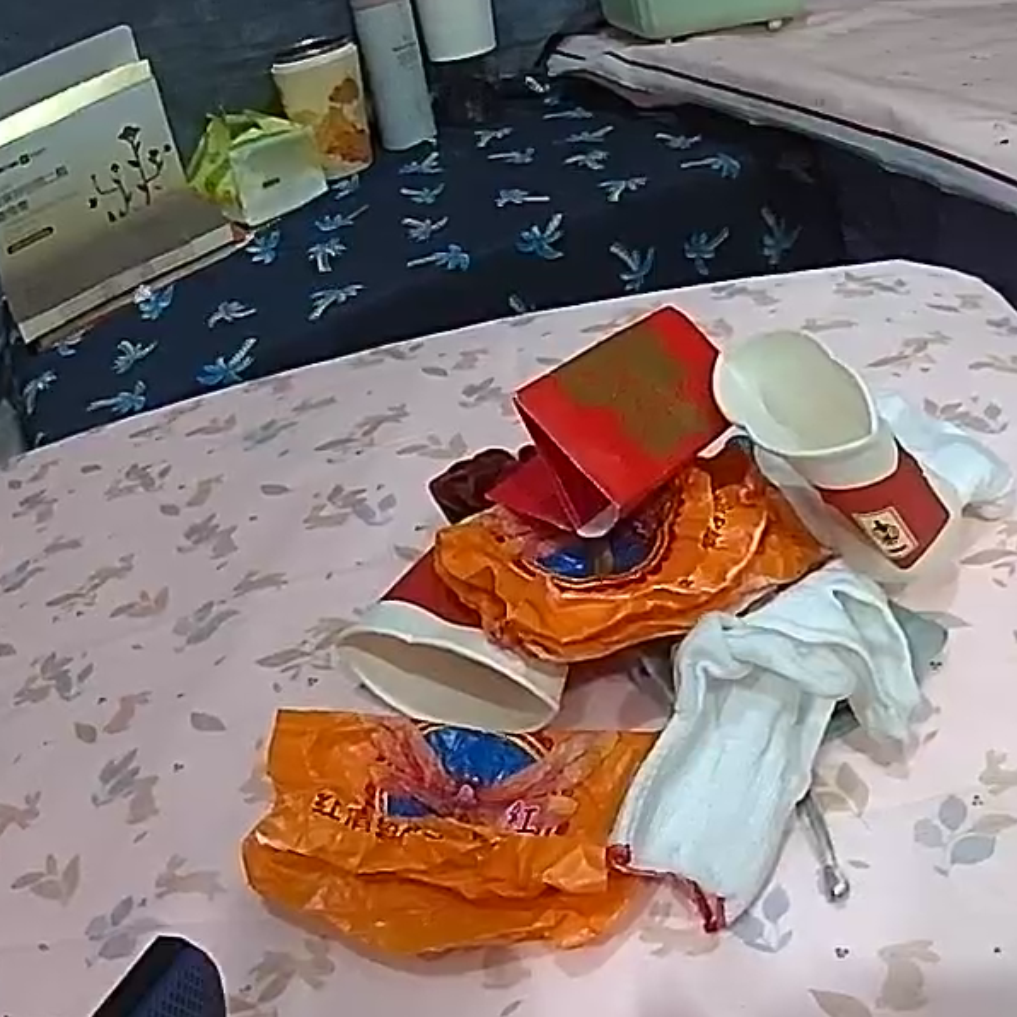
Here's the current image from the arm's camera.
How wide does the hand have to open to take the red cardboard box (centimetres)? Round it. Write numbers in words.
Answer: five centimetres
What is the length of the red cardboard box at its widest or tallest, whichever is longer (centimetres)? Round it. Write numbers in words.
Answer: ten centimetres
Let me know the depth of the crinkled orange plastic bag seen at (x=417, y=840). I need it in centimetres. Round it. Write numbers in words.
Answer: thirty-three centimetres
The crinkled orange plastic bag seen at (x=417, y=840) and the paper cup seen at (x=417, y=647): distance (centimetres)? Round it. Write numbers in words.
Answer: seven centimetres
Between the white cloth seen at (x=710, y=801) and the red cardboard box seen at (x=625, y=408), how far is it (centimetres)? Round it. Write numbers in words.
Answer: fourteen centimetres
